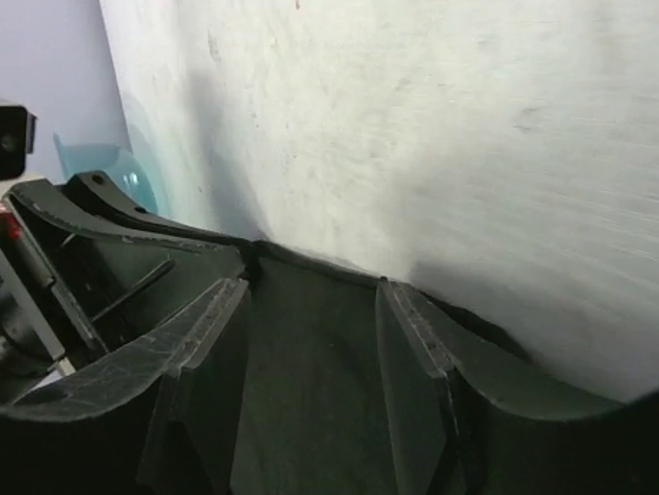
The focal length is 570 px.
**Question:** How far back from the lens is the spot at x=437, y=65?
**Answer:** approx. 12.1 centimetres

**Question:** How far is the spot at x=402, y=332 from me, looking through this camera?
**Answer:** approx. 11.2 centimetres

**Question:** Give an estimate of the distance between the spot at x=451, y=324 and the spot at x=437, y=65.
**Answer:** approx. 5.6 centimetres

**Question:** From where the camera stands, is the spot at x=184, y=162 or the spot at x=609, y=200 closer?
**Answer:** the spot at x=609, y=200

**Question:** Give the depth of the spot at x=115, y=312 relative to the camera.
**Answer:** approx. 26.8 centimetres

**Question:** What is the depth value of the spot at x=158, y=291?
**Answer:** approx. 26.2 centimetres

